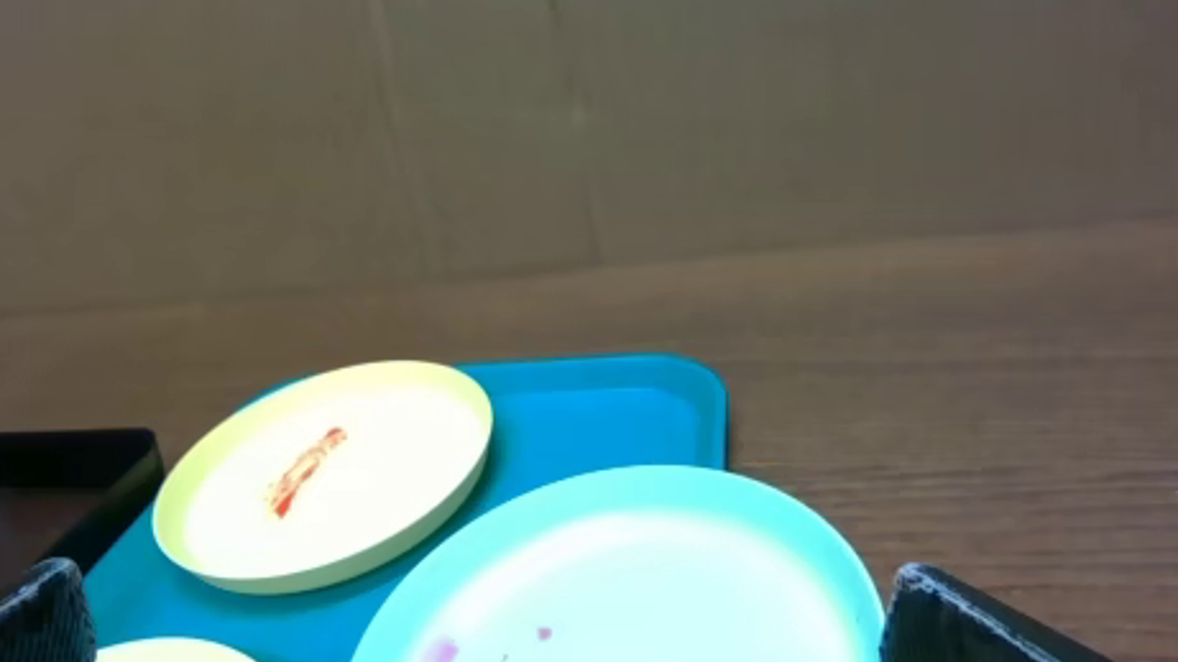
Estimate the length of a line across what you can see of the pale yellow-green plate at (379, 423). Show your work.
Physical size: about 18.1 cm
Edge pixels: (165, 552), (488, 405)
Size in pixels = sqrt((488 - 165)^2 + (552 - 405)^2) = 355 px
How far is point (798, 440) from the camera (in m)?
0.395
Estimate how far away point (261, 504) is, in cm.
44.2
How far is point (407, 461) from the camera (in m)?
0.448
